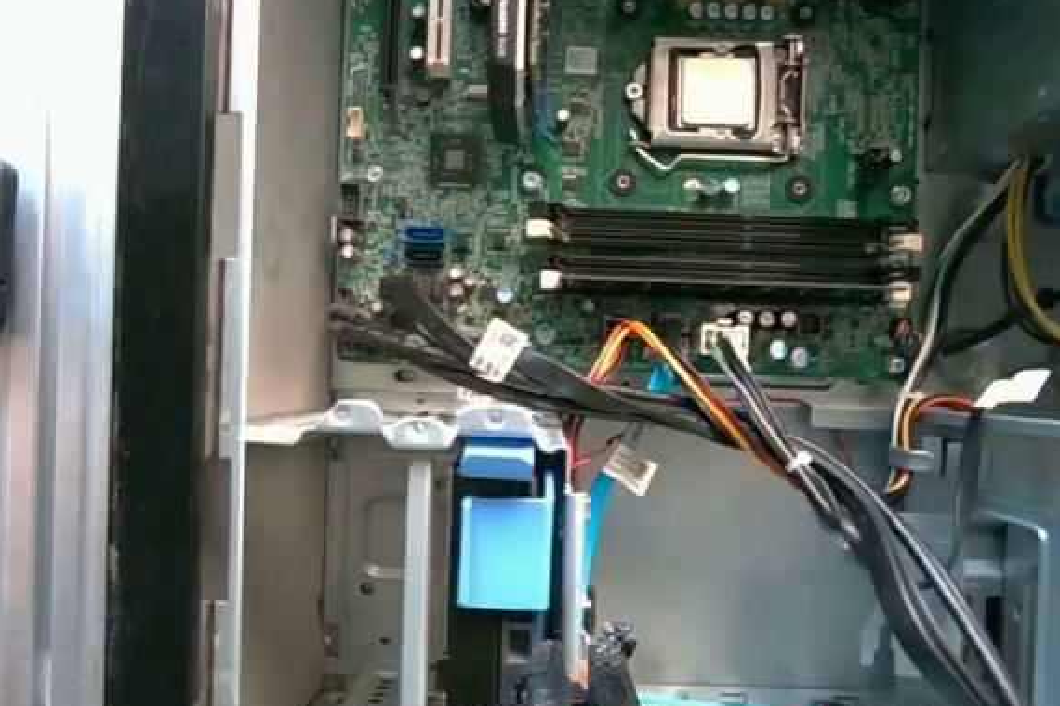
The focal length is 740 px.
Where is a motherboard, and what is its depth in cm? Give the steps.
Location: (653, 127)
Edges: (343, 150), (916, 157)
Size in pixels = sqrt((916 - 343)^2 + (157 - 150)^2) = 573 px
Real size ≈ 24.3 cm
Depth = focal length * real size / size in pixels = 740 * 24.3 / 573 = 31.4 cm
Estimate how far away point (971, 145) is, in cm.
29.0
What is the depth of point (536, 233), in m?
0.291
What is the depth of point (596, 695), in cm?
13.5
